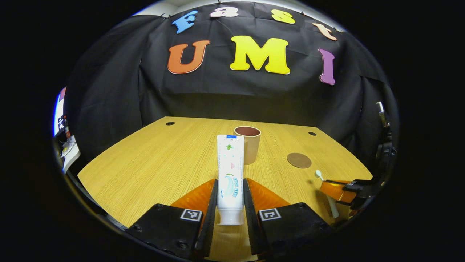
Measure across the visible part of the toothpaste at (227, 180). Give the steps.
True size ≈ 3.0 cm
Edges: (217, 180), (243, 180)
Apparent size = 243 − 217 = 26 px
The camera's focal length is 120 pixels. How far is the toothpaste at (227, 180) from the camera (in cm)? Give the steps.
Distance from the camera = focal length × true size / apparent size = 120 × 3.0 / 26 = 13.8 cm
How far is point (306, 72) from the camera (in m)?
0.478
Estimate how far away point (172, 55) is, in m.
0.508
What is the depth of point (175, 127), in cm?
53.2
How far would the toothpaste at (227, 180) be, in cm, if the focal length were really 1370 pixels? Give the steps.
Distance from the camera = focal length × true size / apparent size = 1370 × 3.0 / 26 = 158.1 cm
